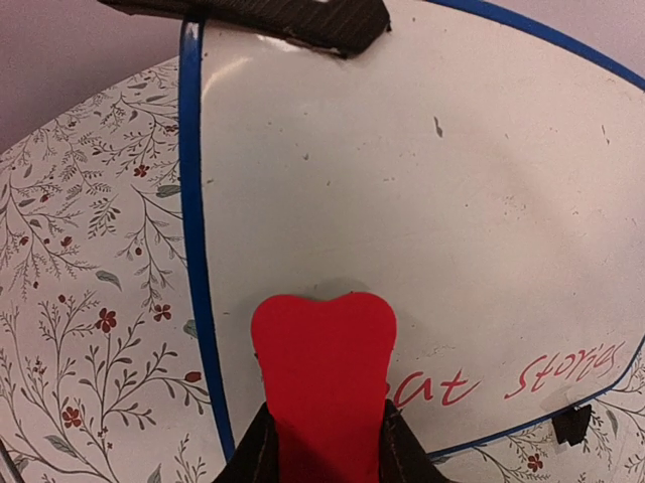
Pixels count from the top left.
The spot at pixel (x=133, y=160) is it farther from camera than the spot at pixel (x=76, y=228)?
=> yes
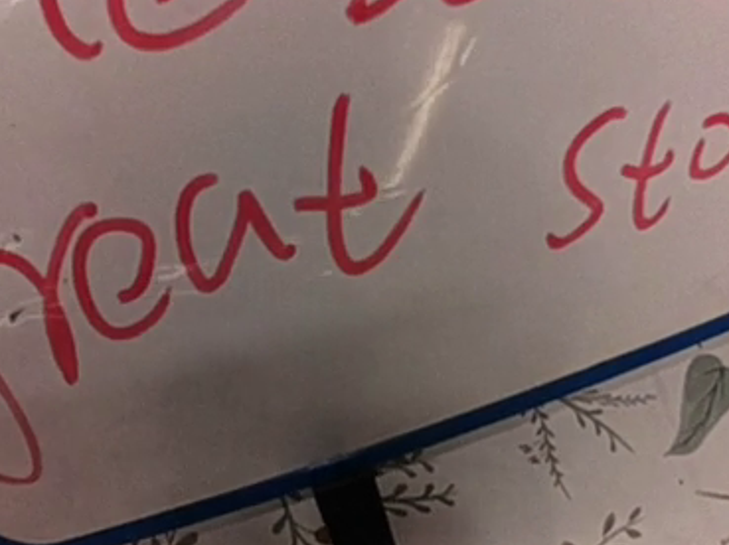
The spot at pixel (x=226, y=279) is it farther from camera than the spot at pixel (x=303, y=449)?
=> no
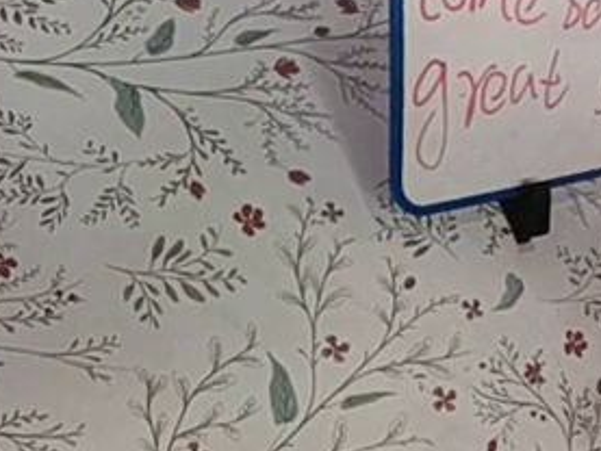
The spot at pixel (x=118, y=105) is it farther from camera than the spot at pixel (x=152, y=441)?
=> yes
